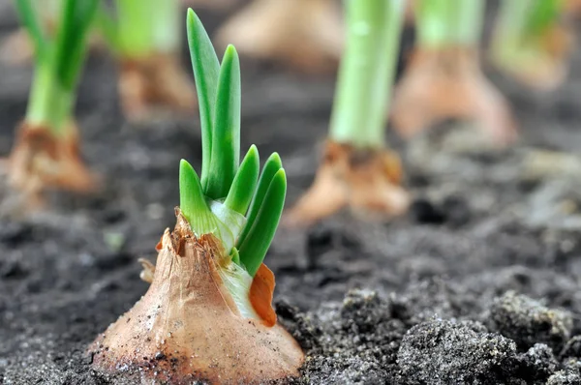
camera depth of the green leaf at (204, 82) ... 31.3 centimetres
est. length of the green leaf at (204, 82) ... 4.7 centimetres
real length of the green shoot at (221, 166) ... 8.1 centimetres
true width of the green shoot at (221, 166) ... 2.7 centimetres
